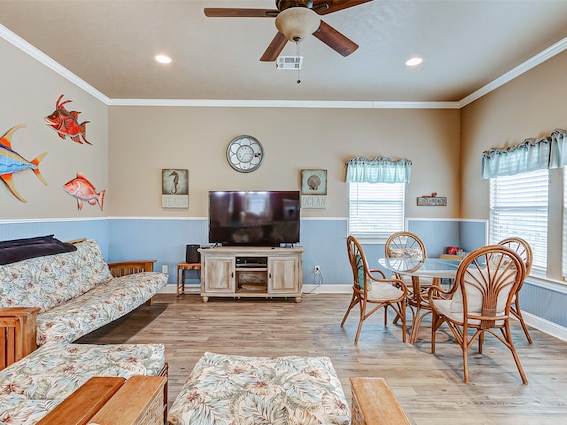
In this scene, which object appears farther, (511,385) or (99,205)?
(99,205)

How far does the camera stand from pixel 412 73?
10.9 ft

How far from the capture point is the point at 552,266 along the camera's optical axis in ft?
9.19

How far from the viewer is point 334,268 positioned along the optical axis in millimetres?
4285

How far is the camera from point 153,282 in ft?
10.4

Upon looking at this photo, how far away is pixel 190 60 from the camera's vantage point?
3057 mm

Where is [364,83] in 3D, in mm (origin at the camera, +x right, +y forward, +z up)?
(1049, 3594, 1665)

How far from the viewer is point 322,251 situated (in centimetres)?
430

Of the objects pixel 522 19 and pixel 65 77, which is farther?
pixel 65 77

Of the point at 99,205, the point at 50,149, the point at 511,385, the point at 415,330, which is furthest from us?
the point at 99,205

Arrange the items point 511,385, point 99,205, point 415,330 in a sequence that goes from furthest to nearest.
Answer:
point 99,205
point 415,330
point 511,385

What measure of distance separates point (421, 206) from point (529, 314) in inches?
72.6

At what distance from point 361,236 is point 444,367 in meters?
2.24

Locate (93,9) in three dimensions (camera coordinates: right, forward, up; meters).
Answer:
(-1.52, 2.28, 1.63)

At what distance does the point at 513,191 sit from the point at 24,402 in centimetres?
457

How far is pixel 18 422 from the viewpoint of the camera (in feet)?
3.84

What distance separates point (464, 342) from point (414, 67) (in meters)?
2.86

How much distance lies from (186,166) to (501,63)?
4.19 metres

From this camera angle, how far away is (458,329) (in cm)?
258

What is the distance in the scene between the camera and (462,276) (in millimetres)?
2014

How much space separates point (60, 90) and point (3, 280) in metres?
2.31

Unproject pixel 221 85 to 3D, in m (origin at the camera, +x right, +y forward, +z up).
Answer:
(-0.81, 3.69, 1.67)
